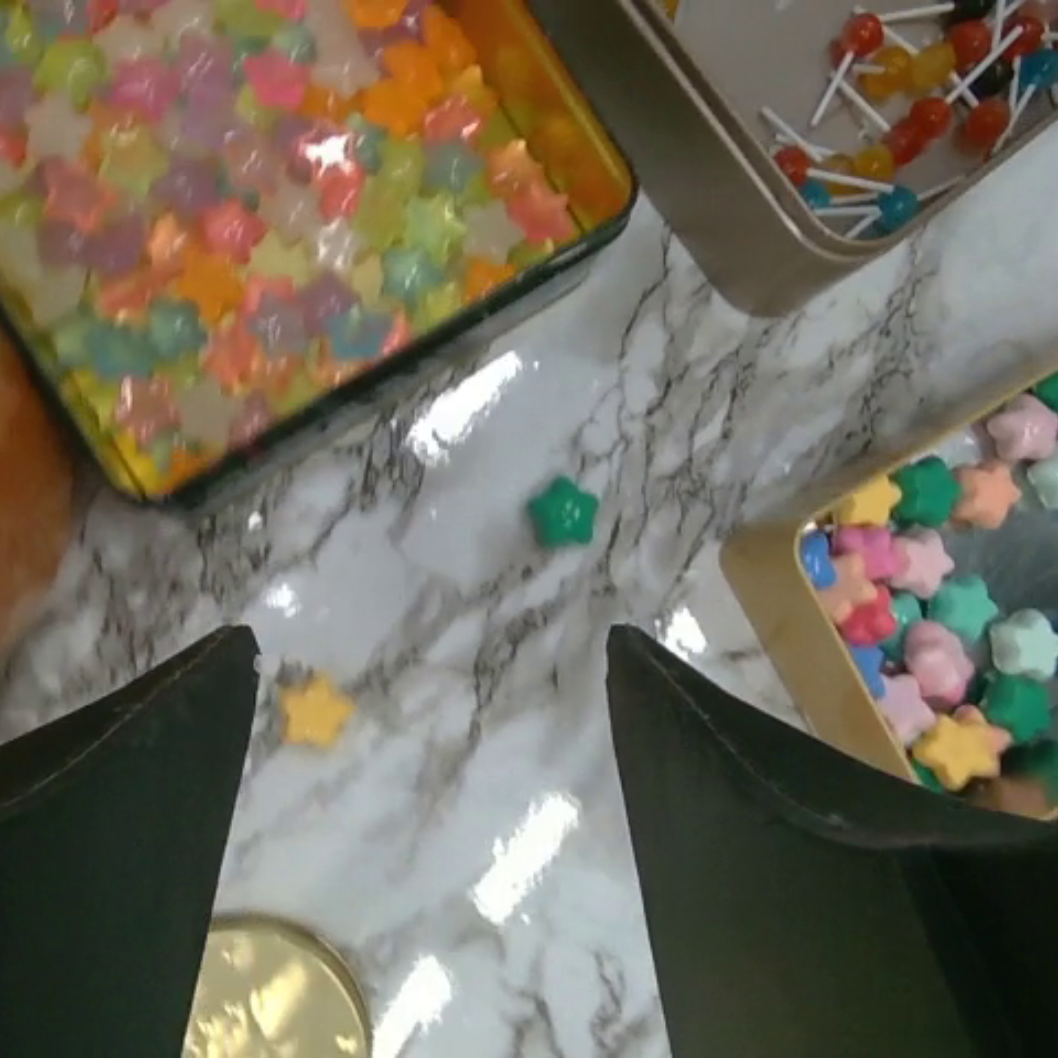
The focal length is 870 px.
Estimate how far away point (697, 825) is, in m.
0.093
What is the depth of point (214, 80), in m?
0.272
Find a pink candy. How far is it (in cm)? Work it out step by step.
Position in the image: (935, 660)
Endpoints: (915, 622), (961, 700)
Size in pixels = sqrt((961 - 915)**2 + (700 - 622)**2) = 91 px
True size ~ 3.0 cm
Distance = focal length * true size / size in pixels = 870 * 3.0 / 91 = 28.7 cm
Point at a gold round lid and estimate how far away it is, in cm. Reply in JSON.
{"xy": [274, 992], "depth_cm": 26.0}
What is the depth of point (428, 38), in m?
0.280
